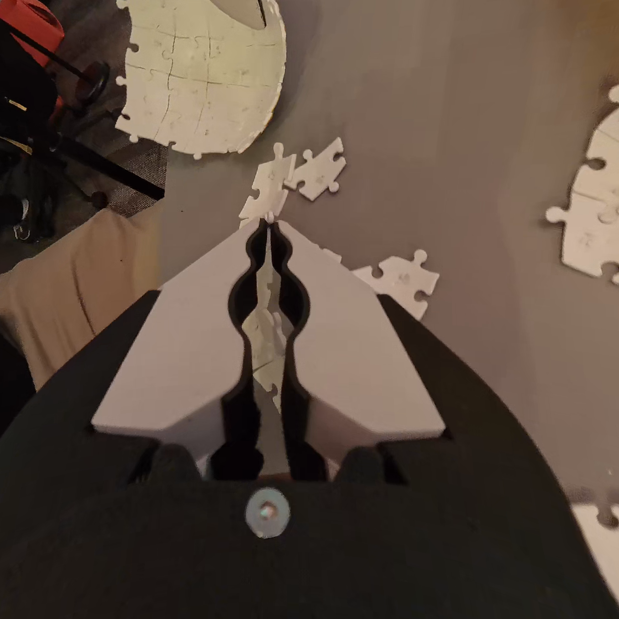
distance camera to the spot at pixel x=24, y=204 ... 1474 mm
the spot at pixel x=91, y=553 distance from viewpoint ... 47 mm
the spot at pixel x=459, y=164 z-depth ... 174 mm
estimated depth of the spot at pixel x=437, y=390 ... 77 mm
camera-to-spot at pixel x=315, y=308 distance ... 92 mm
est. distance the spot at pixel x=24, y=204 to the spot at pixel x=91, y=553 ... 1973 mm
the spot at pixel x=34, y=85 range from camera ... 1046 mm
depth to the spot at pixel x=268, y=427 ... 200 mm
